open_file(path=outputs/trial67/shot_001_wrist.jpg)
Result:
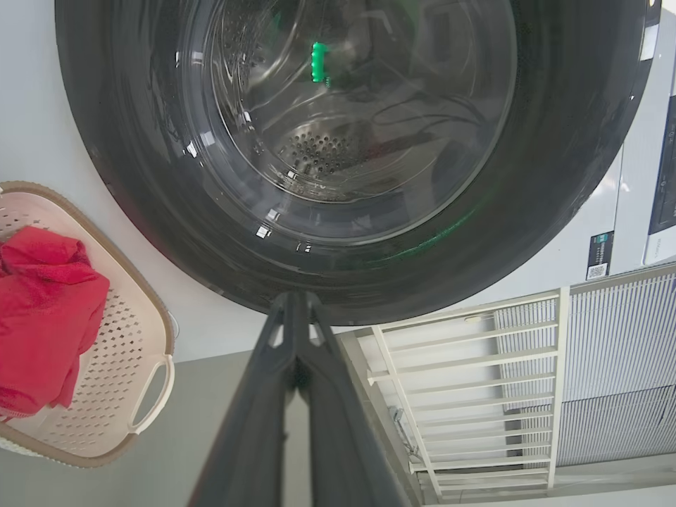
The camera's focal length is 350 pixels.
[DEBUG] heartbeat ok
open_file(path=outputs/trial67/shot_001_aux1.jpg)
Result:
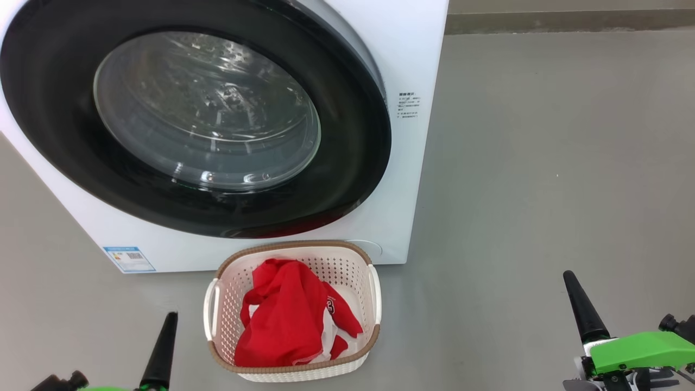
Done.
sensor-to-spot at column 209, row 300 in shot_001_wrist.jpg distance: 475 mm
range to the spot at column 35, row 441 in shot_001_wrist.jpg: 287 mm
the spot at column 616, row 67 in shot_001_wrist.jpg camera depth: 300 mm
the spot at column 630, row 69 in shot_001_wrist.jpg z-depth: 297 mm
